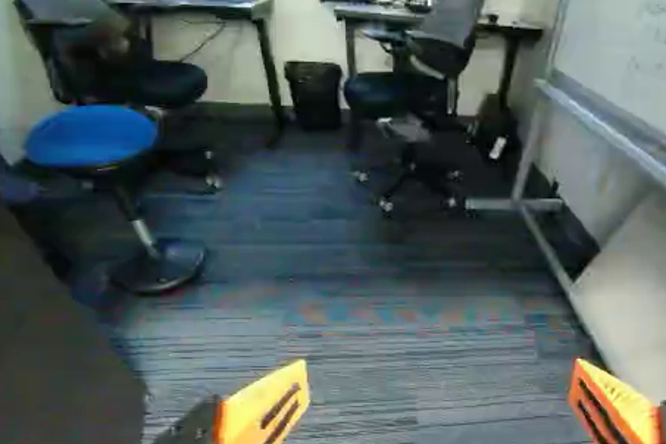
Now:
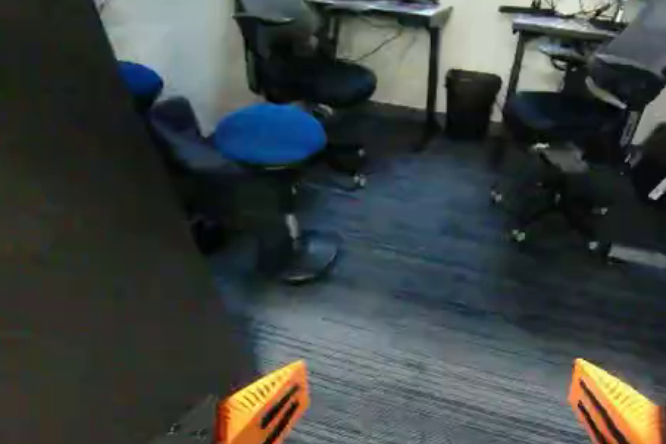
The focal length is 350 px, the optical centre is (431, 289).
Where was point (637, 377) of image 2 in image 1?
[502, 298]
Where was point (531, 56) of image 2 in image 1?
[361, 42]
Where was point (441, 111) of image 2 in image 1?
[287, 104]
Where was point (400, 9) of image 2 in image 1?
[216, 3]
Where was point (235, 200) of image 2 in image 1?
[68, 226]
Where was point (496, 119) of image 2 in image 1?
[344, 106]
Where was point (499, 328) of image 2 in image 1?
[383, 286]
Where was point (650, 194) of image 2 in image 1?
[490, 155]
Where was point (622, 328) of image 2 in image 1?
[484, 262]
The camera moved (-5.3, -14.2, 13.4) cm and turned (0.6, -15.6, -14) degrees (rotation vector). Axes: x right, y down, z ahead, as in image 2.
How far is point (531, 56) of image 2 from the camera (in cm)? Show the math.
Same point in image 1: (361, 42)
Lens distortion: small
Corrected for the turn = (361, 42) rotated by (-0.6, 15.6, 14) degrees = (518, 48)
Shift in x = 518 - 531 = -13 px
Pixels from centre = 518 - 431 = 87 px
Depth = (focal length × move right - pixels from centre × move ahead) / shift = (350 × (-5.3) - 87 × 13.4) / (-13) = (-1855 - 1165.8) / (-13) = -3020.8 / (-13) = 232.4 cm
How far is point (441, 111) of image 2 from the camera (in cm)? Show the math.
Same point in image 1: (287, 104)
Lens distortion: small
Corrected for the turn = (287, 104) rotated by (-0.6, 15.6, 14) degrees = (434, 102)
Shift in y = 102 - 111 = -9 px, too small to triangulate
Depth by eye ≈ 272.1 cm
